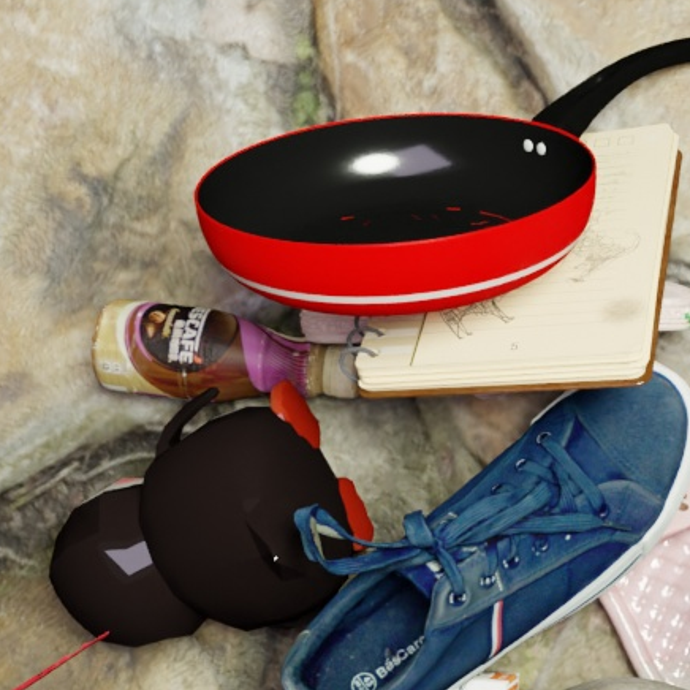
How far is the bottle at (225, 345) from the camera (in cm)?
91.4
